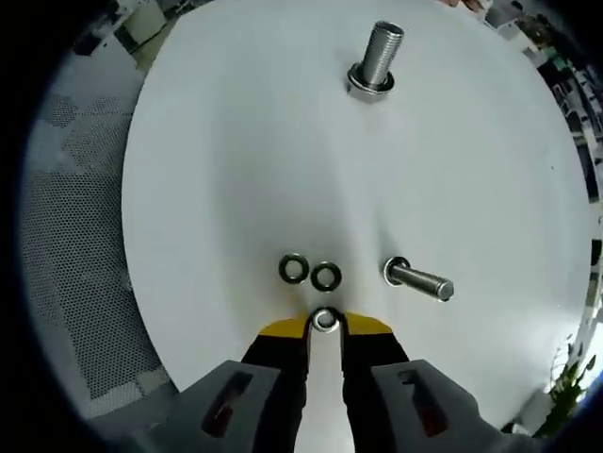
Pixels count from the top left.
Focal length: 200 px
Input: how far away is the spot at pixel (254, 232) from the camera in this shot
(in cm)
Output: ~12.3 cm
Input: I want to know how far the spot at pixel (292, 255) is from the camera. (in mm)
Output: ~122 mm
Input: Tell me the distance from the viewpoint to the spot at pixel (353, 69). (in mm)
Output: ~111 mm
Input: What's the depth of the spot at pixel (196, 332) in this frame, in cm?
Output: ~11.8 cm
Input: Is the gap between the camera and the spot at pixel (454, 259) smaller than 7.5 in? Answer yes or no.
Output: yes
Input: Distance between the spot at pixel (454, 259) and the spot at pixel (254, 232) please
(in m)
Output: ~0.145 m
